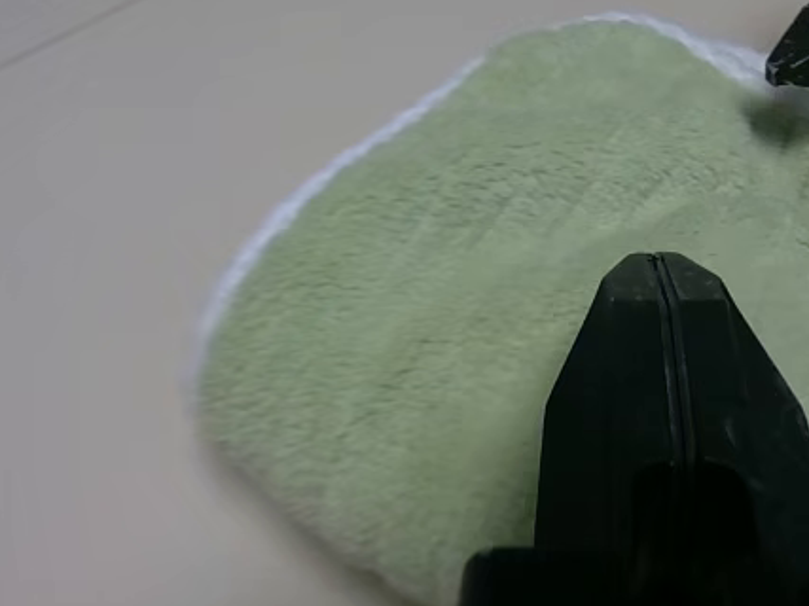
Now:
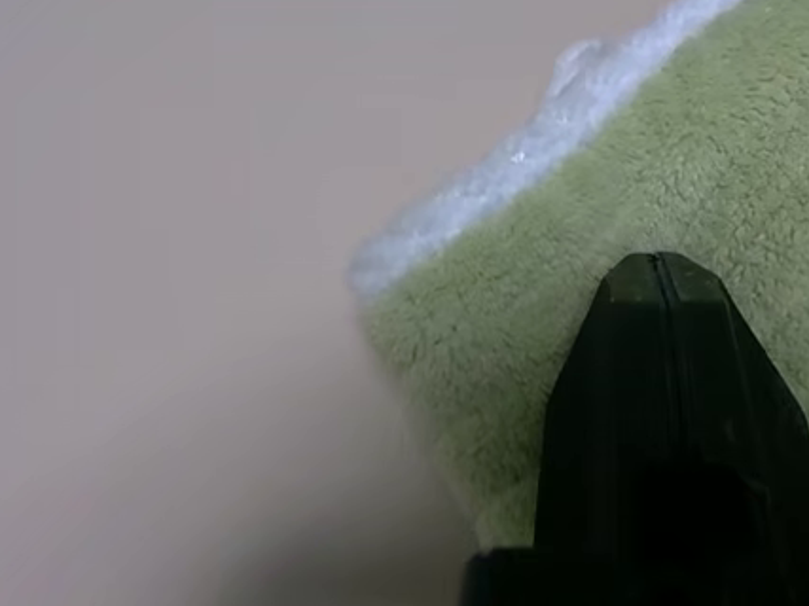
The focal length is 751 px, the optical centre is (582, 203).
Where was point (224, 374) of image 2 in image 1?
[107, 544]
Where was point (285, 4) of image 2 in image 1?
[108, 247]
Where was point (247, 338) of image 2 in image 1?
[123, 510]
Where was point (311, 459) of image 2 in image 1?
[197, 583]
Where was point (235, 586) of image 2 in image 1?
out of view
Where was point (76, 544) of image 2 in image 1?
out of view
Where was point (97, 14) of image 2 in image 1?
out of view
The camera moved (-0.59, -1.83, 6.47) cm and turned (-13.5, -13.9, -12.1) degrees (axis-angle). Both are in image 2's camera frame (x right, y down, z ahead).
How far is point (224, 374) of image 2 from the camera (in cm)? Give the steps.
Same point in image 1: (107, 544)
Lens distortion: small
Corrected for the turn = (107, 544) rotated by (13.5, 13.9, 12.1) degrees = (318, 253)
Parallax in y = 253 − 374 = -121 px
Pixels from centre = 253 − 203 = 50 px
Depth = (focal length × move down − pixels from centre × move ahead) / parallax = (751 × (-1.83) − 50 × 6.47) / (-121) = (-1374.33 − 323.5) / (-121) = -1697.83 / (-121) = 14.0 cm
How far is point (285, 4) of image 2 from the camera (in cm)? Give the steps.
Same point in image 1: (108, 247)
Lens distortion: small
Corrected for the turn = (108, 247) rotated by (13.5, 13.9, 12.1) degrees = (342, -1)
Parallax in x = 342 − 285 = 57 px
Pixels from centre = 342 − 582 = -240 px
Depth = (focal length × move right − pixels from centre × move ahead) / parallax = (751 × (-0.59) − (-240) × 6.47) / 57 = (-443.09 − (-1552.8)) / 57 = 1109.71 / 57 = 19.5 cm
